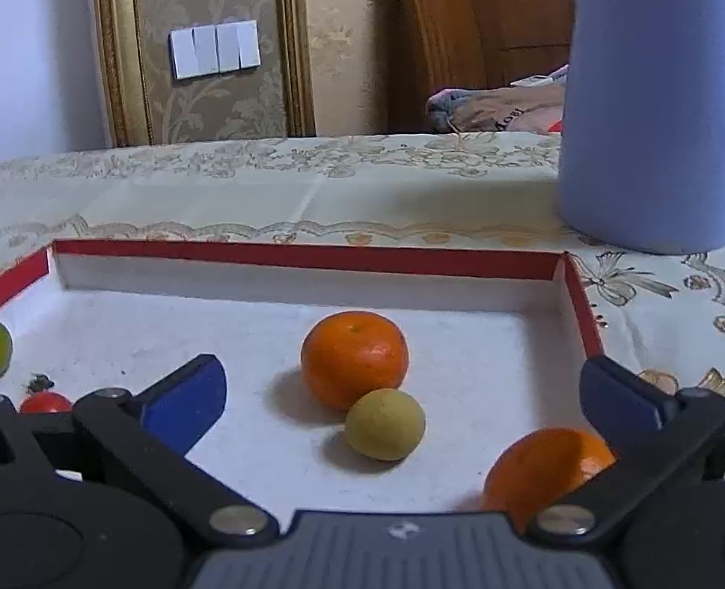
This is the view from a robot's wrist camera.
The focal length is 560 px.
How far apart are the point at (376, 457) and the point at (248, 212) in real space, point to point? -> 286 millimeters
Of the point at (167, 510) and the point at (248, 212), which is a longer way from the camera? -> the point at (248, 212)
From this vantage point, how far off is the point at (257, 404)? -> 238 millimeters
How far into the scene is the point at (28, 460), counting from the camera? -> 66 millimeters
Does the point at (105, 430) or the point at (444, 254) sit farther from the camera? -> the point at (444, 254)
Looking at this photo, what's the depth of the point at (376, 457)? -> 200 millimeters
